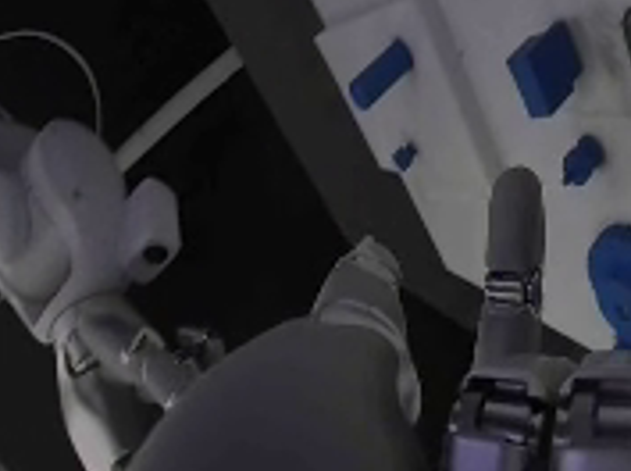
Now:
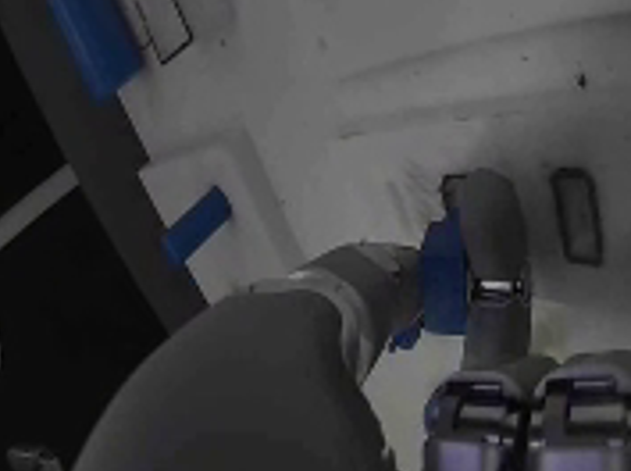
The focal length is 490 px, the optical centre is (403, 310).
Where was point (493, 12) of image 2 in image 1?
out of view
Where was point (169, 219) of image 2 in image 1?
[346, 78]
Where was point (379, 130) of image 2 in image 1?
out of view
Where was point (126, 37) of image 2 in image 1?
out of view
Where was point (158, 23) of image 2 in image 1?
out of view
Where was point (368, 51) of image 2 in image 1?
out of view
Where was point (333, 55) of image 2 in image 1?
out of view
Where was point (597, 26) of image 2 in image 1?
out of view
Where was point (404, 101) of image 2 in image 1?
out of view
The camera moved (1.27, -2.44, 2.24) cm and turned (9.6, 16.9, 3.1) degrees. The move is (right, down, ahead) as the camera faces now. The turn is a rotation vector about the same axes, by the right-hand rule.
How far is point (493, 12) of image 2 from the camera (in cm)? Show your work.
Same point in image 1: out of view, so can't triangulate
Estimated depth ≈ 10.5 cm
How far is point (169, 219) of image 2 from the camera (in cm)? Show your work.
Same point in image 1: (346, 78)
Lens distortion: too large to triangulate
Estimated depth ≈ 32.6 cm
